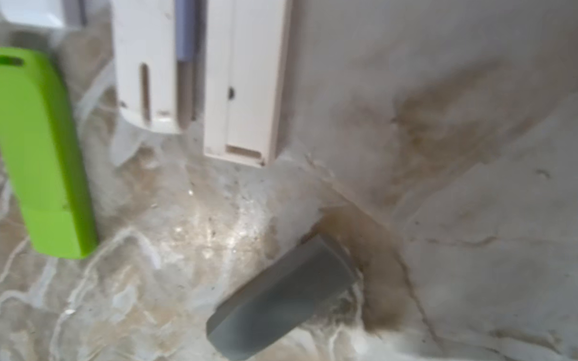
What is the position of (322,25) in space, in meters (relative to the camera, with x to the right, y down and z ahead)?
(0.008, -0.034, 0.080)

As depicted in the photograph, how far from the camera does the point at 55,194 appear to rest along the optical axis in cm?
10.1

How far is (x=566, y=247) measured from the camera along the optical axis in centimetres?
8.1

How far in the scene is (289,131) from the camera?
0.291 feet

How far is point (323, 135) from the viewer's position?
0.087m

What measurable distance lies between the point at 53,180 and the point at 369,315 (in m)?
0.104

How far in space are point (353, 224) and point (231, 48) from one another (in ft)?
0.174

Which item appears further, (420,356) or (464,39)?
(420,356)

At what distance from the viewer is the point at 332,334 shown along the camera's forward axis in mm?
105

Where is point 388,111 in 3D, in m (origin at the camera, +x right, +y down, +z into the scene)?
(0.025, -0.016, 0.082)

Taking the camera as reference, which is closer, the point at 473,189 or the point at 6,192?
the point at 473,189

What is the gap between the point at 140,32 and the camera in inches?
3.20

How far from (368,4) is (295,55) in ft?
0.065

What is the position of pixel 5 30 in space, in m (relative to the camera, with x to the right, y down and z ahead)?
(-0.079, -0.038, 0.099)

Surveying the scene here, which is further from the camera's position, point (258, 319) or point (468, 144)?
point (258, 319)

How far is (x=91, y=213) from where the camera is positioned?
11.0 cm

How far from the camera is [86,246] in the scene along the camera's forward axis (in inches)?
4.27

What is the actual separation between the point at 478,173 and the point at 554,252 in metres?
0.031

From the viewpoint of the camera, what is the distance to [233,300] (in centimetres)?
10.6

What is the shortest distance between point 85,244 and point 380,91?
0.102 metres

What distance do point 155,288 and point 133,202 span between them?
3.1 centimetres
